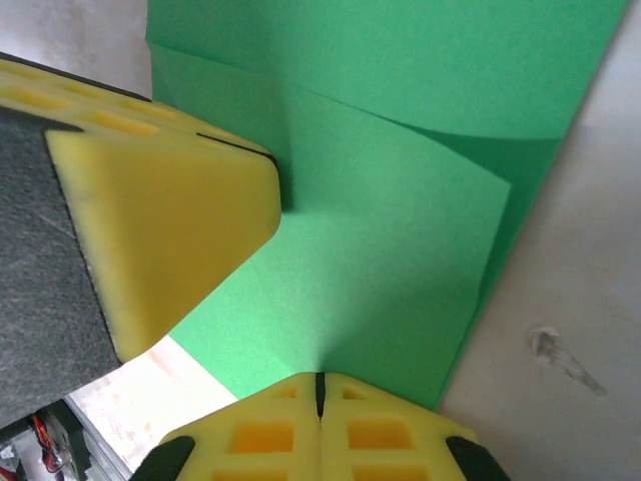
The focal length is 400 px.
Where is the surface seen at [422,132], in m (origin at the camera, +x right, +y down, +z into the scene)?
(0.016, -0.017, 0.061)

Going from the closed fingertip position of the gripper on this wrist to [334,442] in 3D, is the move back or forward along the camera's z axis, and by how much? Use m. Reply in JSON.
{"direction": "back", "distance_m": 0.032}

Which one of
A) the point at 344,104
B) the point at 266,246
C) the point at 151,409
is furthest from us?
the point at 151,409

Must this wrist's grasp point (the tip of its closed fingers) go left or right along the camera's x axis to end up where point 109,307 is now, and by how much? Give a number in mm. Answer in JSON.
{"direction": "left", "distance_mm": 31}

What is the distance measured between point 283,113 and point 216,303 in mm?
61

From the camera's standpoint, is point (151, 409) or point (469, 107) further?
point (151, 409)

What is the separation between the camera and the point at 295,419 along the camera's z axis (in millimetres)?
69

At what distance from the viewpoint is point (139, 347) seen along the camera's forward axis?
6.0 cm

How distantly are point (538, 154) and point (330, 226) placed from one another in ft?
0.128

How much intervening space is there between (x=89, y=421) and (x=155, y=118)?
0.921 feet

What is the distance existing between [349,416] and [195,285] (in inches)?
1.40

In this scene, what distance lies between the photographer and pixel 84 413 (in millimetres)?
269

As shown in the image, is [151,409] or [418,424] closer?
[418,424]

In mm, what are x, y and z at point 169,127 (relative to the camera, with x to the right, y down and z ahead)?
(-27, -21, 70)

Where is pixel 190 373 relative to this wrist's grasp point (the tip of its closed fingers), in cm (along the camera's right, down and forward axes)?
(-4.7, 1.1, 4.8)

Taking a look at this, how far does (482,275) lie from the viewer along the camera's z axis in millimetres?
62

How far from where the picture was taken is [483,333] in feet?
0.212

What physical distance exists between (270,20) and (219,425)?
0.073 metres

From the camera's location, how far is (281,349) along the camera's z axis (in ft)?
0.332

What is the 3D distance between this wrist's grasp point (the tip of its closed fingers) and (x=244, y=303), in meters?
0.031

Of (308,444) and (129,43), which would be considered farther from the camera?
(129,43)

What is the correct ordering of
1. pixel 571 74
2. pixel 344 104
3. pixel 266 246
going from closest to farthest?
pixel 571 74
pixel 344 104
pixel 266 246

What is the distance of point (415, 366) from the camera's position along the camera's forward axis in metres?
0.076

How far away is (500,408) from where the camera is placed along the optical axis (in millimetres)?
67

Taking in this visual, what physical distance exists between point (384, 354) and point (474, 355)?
0.062 feet

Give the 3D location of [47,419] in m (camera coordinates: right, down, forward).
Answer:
(-0.224, 0.143, 0.319)

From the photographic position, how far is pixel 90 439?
0.290 m
